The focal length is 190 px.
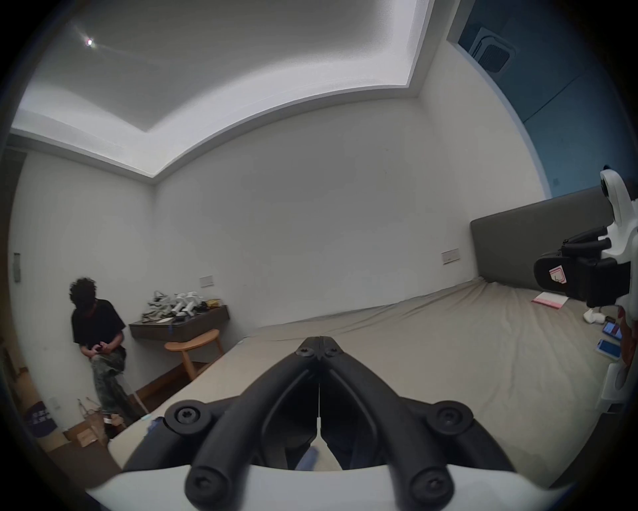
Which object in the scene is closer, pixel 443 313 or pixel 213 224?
pixel 443 313

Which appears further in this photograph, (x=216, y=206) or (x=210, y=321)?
(x=216, y=206)

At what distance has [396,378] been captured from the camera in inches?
21.83

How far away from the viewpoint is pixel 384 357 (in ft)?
2.349

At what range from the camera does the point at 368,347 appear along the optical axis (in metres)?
0.844

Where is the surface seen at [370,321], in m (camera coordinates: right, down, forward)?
(0.331, 0.426, 1.162)

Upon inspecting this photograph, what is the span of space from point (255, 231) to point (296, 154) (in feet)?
2.481

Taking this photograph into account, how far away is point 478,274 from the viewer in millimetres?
1261

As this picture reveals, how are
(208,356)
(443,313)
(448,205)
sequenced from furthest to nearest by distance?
(208,356) > (448,205) > (443,313)

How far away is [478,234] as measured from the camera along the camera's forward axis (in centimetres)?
116.4

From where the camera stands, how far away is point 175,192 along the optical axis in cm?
167.3

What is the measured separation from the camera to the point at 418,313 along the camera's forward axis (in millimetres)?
1065

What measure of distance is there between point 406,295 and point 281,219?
3.878 ft

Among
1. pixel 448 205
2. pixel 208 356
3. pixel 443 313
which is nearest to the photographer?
pixel 443 313

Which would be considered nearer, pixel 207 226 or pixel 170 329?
pixel 170 329

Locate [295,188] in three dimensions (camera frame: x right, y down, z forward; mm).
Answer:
(-194, -558, 1487)

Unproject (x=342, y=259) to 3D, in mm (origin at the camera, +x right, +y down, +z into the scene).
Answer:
(177, 25, 1448)

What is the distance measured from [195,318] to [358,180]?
167.2 centimetres

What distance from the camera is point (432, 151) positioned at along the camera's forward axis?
1321mm

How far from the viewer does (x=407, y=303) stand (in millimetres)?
1277

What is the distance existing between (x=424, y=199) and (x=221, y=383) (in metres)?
1.835

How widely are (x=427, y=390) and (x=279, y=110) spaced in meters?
2.118

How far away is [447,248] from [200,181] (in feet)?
7.959
